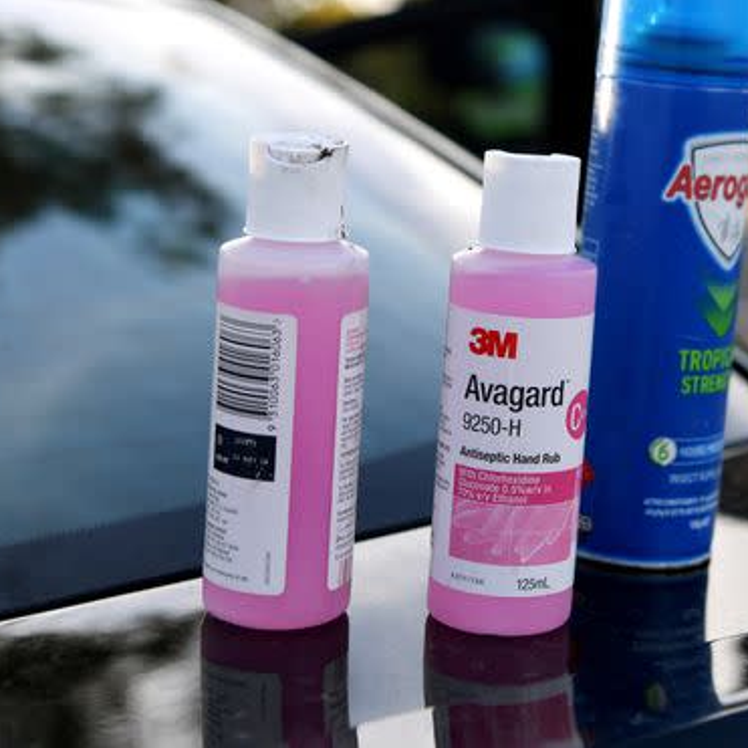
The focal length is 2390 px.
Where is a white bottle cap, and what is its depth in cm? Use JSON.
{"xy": [297, 186], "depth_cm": 68.8}
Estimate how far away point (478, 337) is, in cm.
70.2
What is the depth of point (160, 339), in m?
0.812
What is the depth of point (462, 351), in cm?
70.5
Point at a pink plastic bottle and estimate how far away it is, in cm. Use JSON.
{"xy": [285, 396], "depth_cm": 68.2}
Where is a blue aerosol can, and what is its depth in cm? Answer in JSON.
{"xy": [670, 240], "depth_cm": 76.1}
